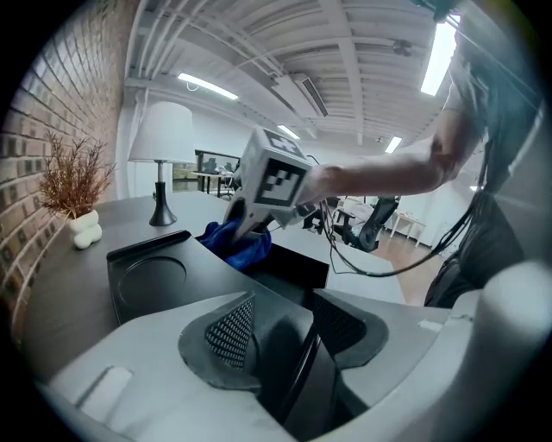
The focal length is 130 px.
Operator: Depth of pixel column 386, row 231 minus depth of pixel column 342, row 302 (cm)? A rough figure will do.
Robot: 349
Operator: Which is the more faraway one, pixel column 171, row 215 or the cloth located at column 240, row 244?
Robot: pixel column 171, row 215
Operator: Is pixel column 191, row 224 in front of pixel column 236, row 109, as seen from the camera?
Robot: yep
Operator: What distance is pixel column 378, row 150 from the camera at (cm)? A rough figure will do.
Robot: 333
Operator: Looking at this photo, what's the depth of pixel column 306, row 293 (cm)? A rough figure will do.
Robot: 23
